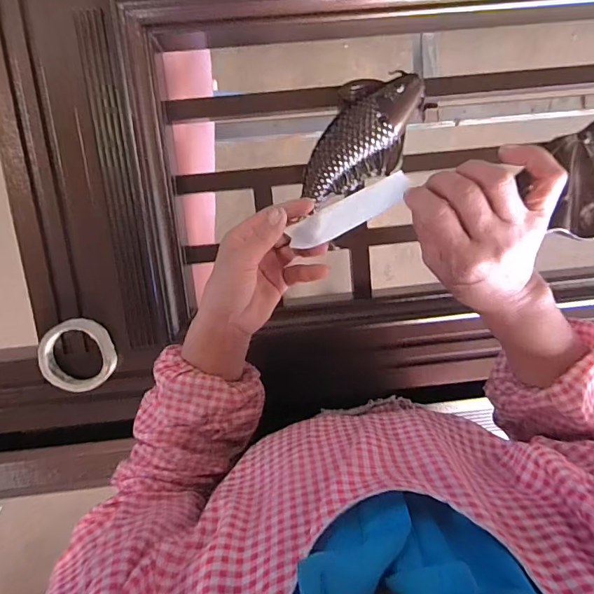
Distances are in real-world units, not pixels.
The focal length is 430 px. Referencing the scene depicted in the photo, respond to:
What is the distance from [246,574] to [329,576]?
0.233ft

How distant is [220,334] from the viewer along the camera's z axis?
0.395 meters

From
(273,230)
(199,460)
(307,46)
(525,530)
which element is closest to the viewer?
(525,530)

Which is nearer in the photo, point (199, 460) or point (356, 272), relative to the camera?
point (199, 460)

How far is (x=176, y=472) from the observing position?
0.406 meters

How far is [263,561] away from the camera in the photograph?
0.257 m

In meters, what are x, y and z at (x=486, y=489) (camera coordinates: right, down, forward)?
(0.132, 0.134, 0.298)

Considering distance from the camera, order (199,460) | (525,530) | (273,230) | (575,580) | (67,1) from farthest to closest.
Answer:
(67,1), (199,460), (273,230), (525,530), (575,580)

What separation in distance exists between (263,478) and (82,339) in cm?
34.9

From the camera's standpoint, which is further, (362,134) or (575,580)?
(362,134)

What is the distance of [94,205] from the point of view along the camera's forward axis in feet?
1.756

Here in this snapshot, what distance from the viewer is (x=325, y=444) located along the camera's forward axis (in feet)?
1.214

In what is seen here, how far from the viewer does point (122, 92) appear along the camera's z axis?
20.07 inches

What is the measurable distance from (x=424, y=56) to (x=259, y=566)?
1125 millimetres

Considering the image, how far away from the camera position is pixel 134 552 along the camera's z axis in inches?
10.62

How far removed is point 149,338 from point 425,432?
373 mm

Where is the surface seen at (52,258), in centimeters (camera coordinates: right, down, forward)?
(-31.0, -4.9, 54.2)

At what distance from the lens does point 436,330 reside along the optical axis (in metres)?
0.590

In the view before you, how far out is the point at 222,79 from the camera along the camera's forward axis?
1218mm

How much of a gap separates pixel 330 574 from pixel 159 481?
25.3cm

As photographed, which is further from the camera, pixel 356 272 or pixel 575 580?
pixel 356 272

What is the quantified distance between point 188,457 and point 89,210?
0.332 meters

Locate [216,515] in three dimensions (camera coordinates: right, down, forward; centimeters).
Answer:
(-5.7, 15.5, 30.3)
